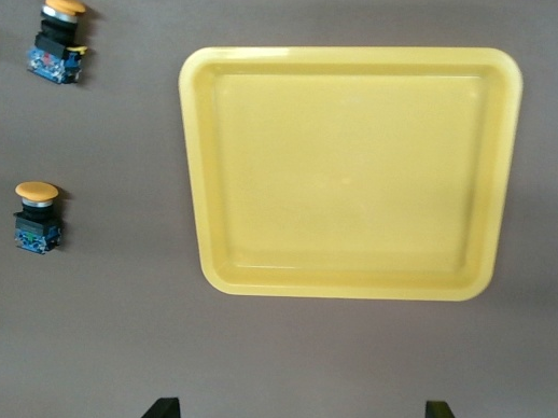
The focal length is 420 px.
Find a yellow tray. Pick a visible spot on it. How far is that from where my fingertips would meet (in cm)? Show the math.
Where the fingertips would meet: pixel (308, 410), depth: about 16.4 cm
Yellow tray: pixel (350, 166), depth: about 46.0 cm
Ahead = object depth - fingertip depth = 46.0 - 16.4 = 29.6 cm
Right of the fingertips: about 2.7 cm
Down from the fingertips: about -16.2 cm
Total distance = sqrt(ahead^2 + right^2 + down^2) = sqrt(29.6^2 + 2.7^2 + (-16.2)^2) = 33.9 cm
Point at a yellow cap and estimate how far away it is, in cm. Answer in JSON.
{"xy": [35, 192], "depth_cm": 46.6}
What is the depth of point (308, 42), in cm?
41.6
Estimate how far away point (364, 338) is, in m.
0.541
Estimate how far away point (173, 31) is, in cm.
42.0
